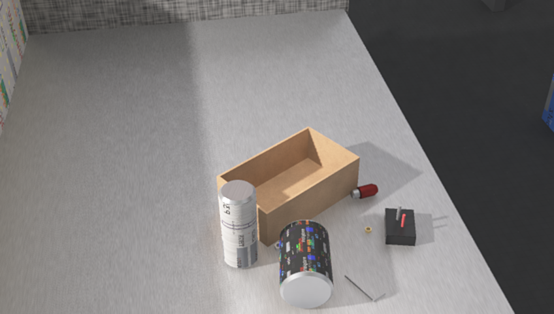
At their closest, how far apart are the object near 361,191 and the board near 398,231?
4.6 centimetres

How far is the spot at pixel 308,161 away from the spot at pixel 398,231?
23.8 centimetres

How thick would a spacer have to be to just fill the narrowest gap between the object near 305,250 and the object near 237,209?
3.2 centimetres

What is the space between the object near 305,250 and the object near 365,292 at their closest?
3.1 centimetres

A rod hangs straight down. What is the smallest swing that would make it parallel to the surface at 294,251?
65 degrees

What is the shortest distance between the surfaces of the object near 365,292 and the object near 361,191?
16.6 centimetres

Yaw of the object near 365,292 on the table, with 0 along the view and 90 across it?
37 degrees

